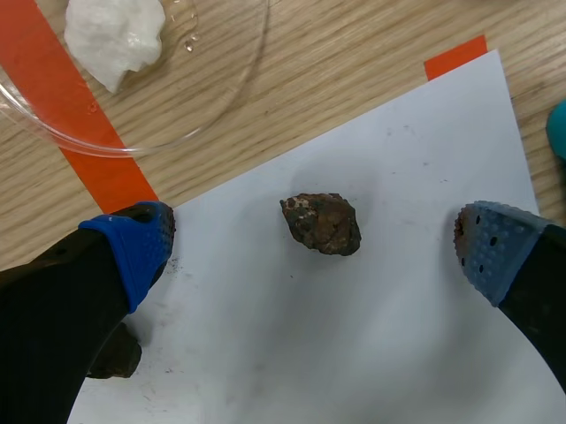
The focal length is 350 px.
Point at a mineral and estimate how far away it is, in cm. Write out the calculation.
Position in the image: (320, 223)
Opposite edges: (288, 224), (357, 224)
Size in pixels = 357 - 288 = 69 px
Real size: about 2.1 cm
Distance from the camera = focal length * real size / size in pixels = 350 * 2.1 / 69 = 10.7 cm
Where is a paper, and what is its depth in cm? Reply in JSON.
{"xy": [371, 354], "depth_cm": 14.1}
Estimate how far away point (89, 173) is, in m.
0.12
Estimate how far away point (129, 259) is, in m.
0.09
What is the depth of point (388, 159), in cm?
11.6
